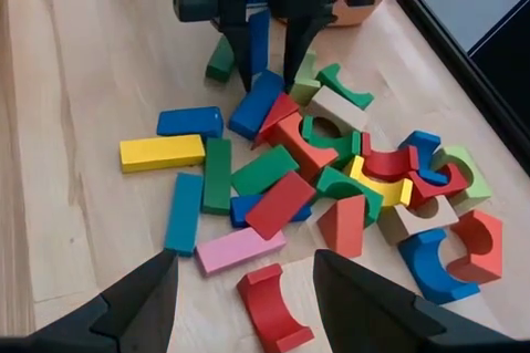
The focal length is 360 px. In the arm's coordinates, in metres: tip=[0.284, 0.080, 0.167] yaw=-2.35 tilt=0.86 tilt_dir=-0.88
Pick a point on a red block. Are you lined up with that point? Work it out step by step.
Red block: pixel (290, 194)
Where the gripper would land if lowered vertically: (198, 339)
Error right in the image ≈ 0.074 m
Error up in the image ≈ 0.114 m
Image right, in the arm's axes = (cos(yaw), sin(yaw)) = (cos(-2.35), sin(-2.35)) = (-0.703, -0.711)
Image up, in the arm's axes = (-sin(yaw), cos(yaw)) = (0.711, -0.703)
Move = error right × image right + error up × image up = 0.074 × (-0.703, -0.711) + 0.114 × (0.711, -0.703) = (0.029, -0.133) m
Goal = tip + move = (0.284, 0.080) + (0.029, -0.133) = (0.313, -0.053) m
Length of the move = √(0.029² + (-0.133)²) = 0.136 m
Lined up (within 0.02 m)? 0.136 ≥ 0.02, so no
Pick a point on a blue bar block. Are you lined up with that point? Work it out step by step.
Blue bar block: pixel (182, 228)
Where the gripper would land if lowered vertically: (198, 339)
Error right in the image ≈ -0.016 m
Error up in the image ≈ 0.084 m
Image right, in the arm's axes = (cos(yaw), sin(yaw)) = (cos(-2.35), sin(-2.35)) = (-0.703, -0.711)
Image up, in the arm's axes = (-sin(yaw), cos(yaw)) = (0.711, -0.703)
Move = error right × image right + error up × image up = -0.016 × (-0.703, -0.711) + 0.084 × (0.711, -0.703) = (0.071, -0.048) m
Goal = tip + move = (0.284, 0.080) + (0.071, -0.048) = (0.355, 0.032) m
Length of the move = √(0.071² + (-0.048)²) = 0.086 m
Lined up (within 0.02 m)? 0.086 ≥ 0.02, so no
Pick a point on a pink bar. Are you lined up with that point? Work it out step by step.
Pink bar: pixel (240, 247)
Where the gripper would land if lowered vertically: (198, 339)
Error right in the image ≈ 0.032 m
Error up in the image ≈ 0.070 m
Image right, in the arm's axes = (cos(yaw), sin(yaw)) = (cos(-2.35), sin(-2.35)) = (-0.703, -0.711)
Image up, in the arm's axes = (-sin(yaw), cos(yaw)) = (0.711, -0.703)
Move = error right × image right + error up × image up = 0.032 × (-0.703, -0.711) + 0.070 × (0.711, -0.703) = (0.027, -0.072) m
Goal = tip + move = (0.284, 0.080) + (0.027, -0.072) = (0.311, 0.008) m
Length of the move = √(0.027² + (-0.072)²) = 0.077 m
Lined up (within 0.02 m)? 0.077 ≥ 0.02, so no
